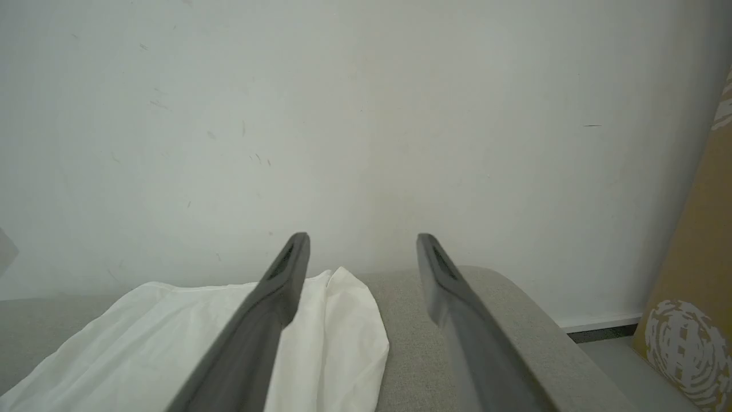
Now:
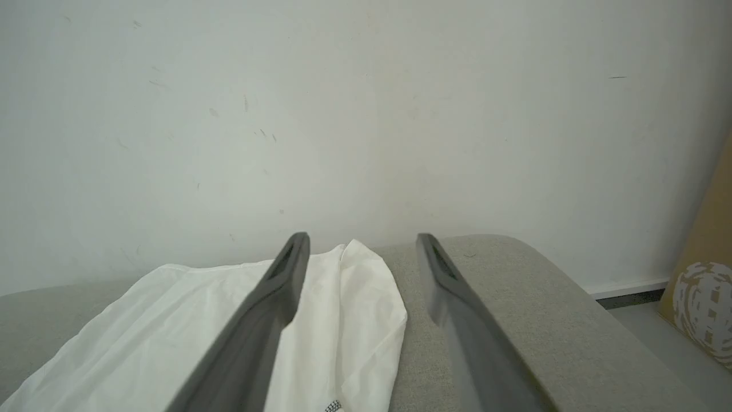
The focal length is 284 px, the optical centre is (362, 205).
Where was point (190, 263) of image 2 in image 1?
[173, 280]
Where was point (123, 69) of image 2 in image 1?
[126, 88]
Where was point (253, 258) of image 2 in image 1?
[238, 280]
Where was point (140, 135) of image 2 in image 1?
[136, 152]
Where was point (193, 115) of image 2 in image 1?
[191, 136]
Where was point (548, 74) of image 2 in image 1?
[528, 120]
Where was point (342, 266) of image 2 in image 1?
[327, 293]
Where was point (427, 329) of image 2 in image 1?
[407, 361]
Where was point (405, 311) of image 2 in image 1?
[387, 342]
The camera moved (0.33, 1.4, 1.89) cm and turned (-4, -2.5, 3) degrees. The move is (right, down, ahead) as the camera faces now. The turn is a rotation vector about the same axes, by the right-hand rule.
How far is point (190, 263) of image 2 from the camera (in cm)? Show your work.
Same point in image 1: (173, 280)
Lens distortion: small
Corrected for the turn = (173, 280) rotated by (4, 2.5, -3) degrees = (197, 266)
Parallax in x = 197 - 190 = 7 px, too small to triangulate
Estimated depth ~ 64.9 cm
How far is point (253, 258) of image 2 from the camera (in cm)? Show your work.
Same point in image 1: (238, 280)
Lens distortion: small
Corrected for the turn = (238, 280) rotated by (4, 2.5, -3) degrees = (258, 264)
Parallax in y = 264 - 258 = 6 px, too small to triangulate
Estimated depth ~ 64.1 cm
